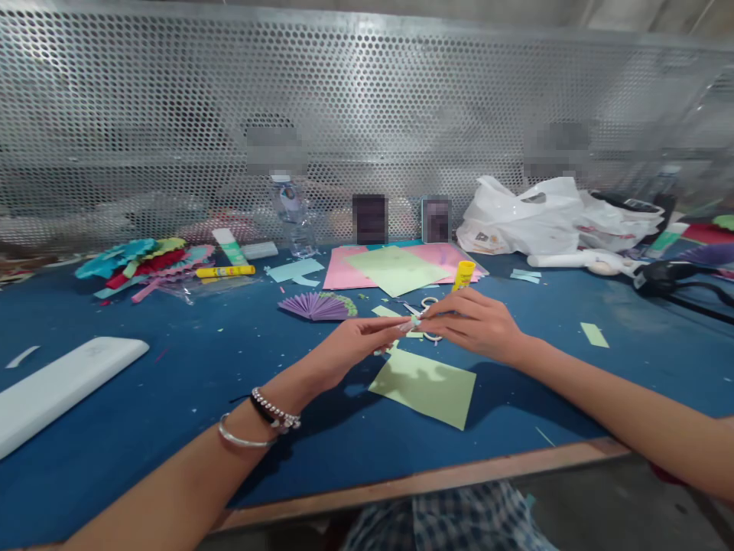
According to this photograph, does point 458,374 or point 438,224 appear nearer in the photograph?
point 458,374

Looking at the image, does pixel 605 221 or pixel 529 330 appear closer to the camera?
pixel 529 330

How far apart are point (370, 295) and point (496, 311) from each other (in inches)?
9.71

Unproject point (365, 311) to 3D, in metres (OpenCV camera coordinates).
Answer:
(-0.001, 0.078, 0.395)

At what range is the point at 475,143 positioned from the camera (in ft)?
3.11

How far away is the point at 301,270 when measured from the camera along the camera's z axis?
537 millimetres

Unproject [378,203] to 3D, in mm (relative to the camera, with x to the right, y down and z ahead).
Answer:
(31, -240, 598)

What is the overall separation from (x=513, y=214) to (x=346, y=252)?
1.263 ft

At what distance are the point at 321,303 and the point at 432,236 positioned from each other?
0.37 m

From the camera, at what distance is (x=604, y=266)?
0.45m

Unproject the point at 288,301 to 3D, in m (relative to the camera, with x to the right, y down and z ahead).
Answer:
(-0.131, 0.059, 0.424)

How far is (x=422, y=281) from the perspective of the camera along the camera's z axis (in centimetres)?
46.2

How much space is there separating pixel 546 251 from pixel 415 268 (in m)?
0.31

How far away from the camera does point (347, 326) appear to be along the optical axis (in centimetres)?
26.0

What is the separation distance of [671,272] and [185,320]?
2.730ft

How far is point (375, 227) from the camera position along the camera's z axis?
625 mm

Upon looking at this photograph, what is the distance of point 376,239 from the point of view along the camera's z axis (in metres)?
0.63

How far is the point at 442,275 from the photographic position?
1.557 feet

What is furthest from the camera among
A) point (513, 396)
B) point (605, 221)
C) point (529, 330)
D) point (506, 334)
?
point (605, 221)

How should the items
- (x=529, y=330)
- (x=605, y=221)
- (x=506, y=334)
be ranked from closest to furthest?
1. (x=506, y=334)
2. (x=529, y=330)
3. (x=605, y=221)

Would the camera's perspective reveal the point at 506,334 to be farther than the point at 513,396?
No

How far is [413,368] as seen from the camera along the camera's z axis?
29.0 cm

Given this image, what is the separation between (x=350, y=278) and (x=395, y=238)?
0.26 m
